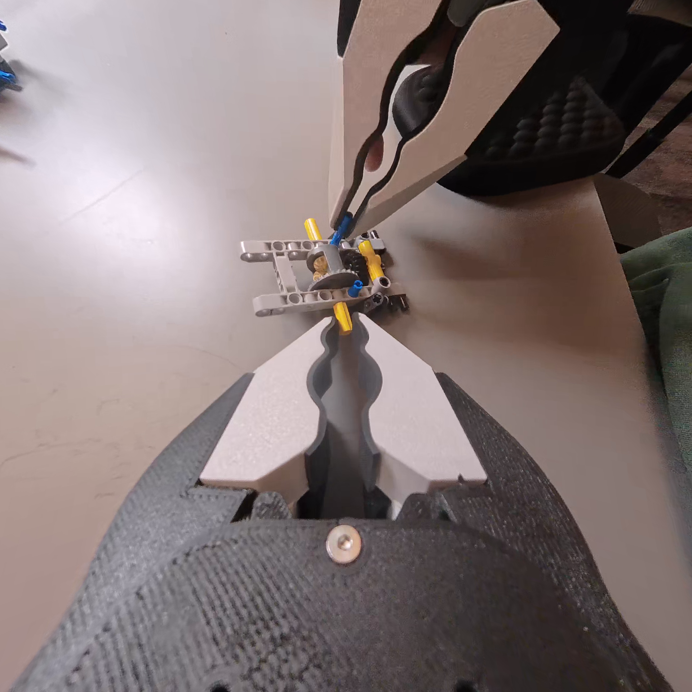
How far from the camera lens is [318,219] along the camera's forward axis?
19.1 cm

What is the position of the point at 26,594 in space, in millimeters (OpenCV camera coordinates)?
(-122, 95, 111)

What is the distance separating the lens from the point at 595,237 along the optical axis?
214mm

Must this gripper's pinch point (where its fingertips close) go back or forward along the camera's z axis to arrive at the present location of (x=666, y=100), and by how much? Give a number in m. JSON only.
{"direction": "forward", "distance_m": 1.508}

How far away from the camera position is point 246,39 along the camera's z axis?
0.810 feet

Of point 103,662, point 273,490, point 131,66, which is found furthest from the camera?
point 131,66

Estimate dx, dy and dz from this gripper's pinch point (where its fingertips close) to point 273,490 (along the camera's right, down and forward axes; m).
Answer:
(-0.016, 0.047, -0.088)

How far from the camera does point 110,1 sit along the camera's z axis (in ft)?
0.796

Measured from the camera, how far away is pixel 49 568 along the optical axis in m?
0.115

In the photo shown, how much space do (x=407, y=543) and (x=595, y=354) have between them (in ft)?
0.639

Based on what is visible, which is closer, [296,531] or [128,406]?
[296,531]

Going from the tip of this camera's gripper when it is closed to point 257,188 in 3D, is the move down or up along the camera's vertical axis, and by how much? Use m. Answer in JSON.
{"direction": "up", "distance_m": 0.091}

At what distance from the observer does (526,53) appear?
3.88 inches

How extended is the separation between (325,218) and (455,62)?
0.105 metres

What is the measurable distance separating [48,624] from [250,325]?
14.0cm

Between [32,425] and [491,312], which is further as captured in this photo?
[491,312]

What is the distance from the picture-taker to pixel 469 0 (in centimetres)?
11.1

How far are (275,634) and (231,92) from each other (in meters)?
0.307

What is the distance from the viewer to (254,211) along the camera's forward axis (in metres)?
0.187

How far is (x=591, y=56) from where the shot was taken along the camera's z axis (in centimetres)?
9.6

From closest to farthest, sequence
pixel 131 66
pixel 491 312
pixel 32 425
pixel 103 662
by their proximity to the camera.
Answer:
pixel 103 662
pixel 32 425
pixel 491 312
pixel 131 66

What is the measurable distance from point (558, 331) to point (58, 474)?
27.1 cm

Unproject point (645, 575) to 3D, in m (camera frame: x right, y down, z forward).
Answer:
(0.143, 0.110, 0.139)

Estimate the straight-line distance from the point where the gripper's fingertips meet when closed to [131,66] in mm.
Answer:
263

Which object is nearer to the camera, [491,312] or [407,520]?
[407,520]

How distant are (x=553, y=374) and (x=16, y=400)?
0.906ft

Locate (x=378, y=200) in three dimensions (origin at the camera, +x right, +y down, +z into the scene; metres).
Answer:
(0.015, -0.067, 0.133)
